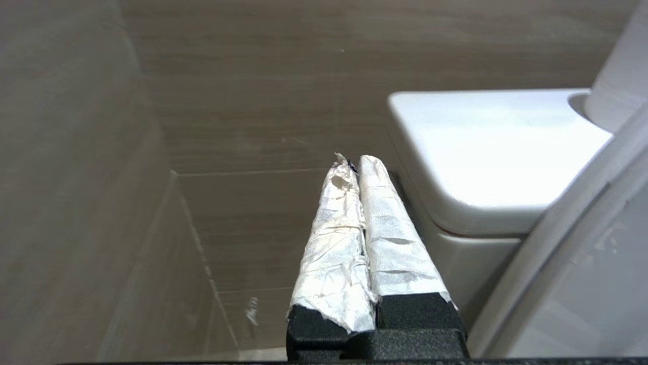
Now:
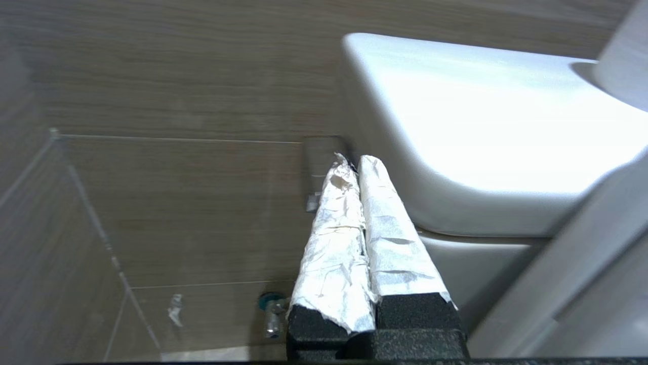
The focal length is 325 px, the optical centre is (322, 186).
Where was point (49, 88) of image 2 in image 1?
[173, 143]
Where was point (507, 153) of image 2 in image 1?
[501, 183]
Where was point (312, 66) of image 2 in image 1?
[362, 109]
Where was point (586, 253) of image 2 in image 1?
[550, 241]
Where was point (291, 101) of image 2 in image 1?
[347, 136]
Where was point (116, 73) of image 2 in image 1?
[218, 127]
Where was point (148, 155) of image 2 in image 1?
[237, 185]
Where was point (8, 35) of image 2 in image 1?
[153, 111]
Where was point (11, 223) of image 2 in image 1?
[157, 241]
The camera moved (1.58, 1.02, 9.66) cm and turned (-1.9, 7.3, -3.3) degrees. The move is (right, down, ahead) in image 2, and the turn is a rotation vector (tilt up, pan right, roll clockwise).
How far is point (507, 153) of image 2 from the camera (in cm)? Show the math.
In image 1: (501, 183)
Lens distortion: small
With the camera's turn undone = (501, 183) rotated by (1.9, -7.3, 3.3) degrees = (451, 181)
Shift in x = 451 - 507 = -56 px
Pixels from centre = 451 - 322 = 129 px
Depth = (focal length * move right - pixels from centre * move ahead) / shift = (325 * 1.58 - 129 * 9.66) / (-56) = (513.5 - 1246.14) / (-56) = -732.64 / (-56) = 13.1 cm
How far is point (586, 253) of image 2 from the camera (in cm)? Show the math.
In image 1: (550, 241)
Lens distortion: too large to triangulate
Depth ≈ 11.4 cm
